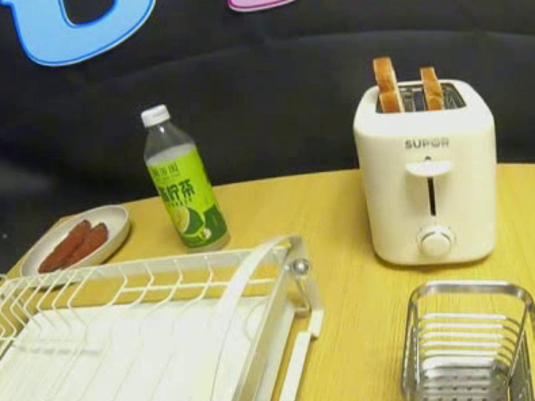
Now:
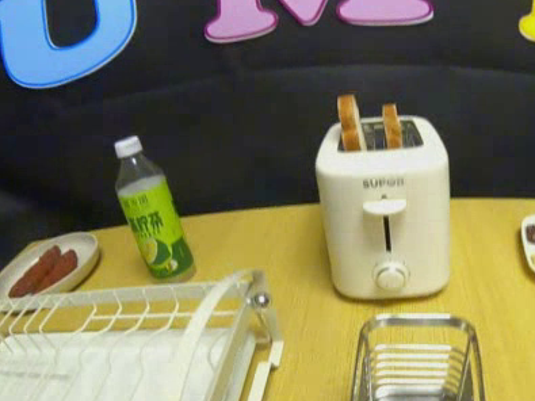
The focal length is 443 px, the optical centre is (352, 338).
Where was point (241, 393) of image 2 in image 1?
[280, 366]
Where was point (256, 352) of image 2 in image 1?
[295, 322]
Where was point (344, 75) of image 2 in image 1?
[376, 41]
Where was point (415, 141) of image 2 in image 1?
[456, 103]
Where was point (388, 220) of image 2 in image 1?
[432, 182]
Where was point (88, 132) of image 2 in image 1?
[113, 106]
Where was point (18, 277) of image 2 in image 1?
[48, 252]
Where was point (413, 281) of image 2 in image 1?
[459, 246]
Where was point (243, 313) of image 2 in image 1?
[281, 281]
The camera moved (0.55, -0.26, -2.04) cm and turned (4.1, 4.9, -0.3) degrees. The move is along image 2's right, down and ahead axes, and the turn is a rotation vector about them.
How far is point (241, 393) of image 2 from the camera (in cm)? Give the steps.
In image 1: (280, 366)
Lens distortion: too large to triangulate
Estimated depth ≈ 36.1 cm
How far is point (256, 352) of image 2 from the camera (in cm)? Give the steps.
In image 1: (295, 322)
Lens distortion: small
Without the rotation = (295, 322) rotated by (-4.1, -4.9, 0.3) degrees = (256, 353)
Disparity in y = 353 − 352 = 1 px, too small to triangulate
Estimated depth ≈ 40.0 cm
